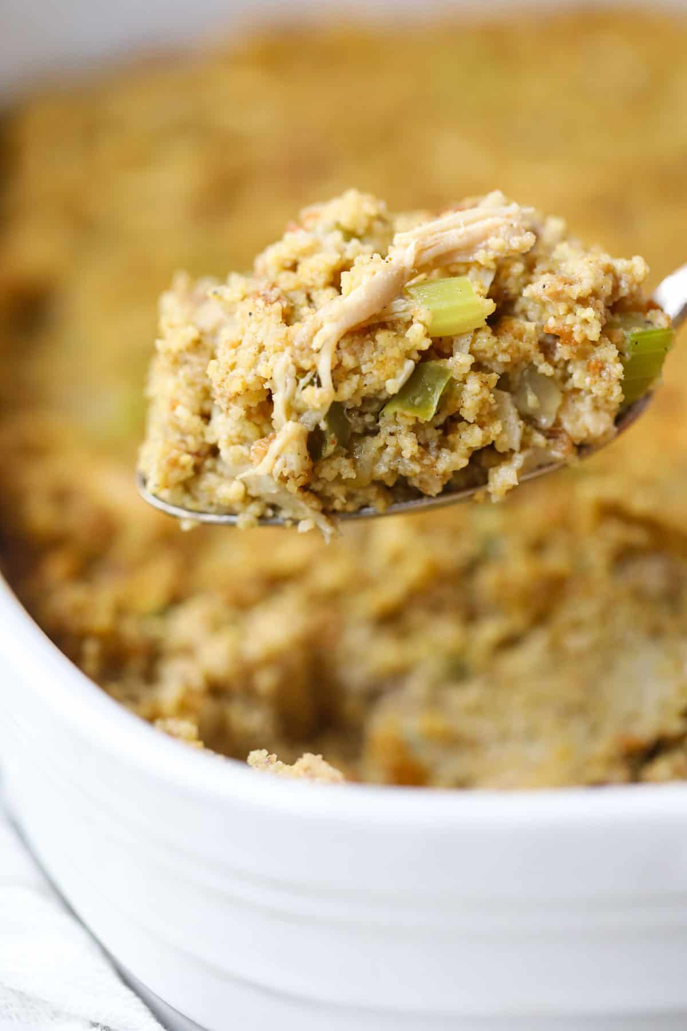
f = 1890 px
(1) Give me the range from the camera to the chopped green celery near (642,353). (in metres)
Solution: Around 0.314 metres.
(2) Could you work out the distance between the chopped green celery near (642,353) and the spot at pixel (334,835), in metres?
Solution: I get 0.100 metres.
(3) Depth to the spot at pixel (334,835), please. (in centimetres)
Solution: Around 26.7 centimetres.
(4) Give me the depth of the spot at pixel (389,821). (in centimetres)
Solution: Roughly 26.4 centimetres from the viewpoint.
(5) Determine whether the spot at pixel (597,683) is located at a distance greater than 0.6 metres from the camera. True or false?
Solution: False
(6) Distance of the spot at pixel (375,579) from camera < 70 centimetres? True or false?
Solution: True
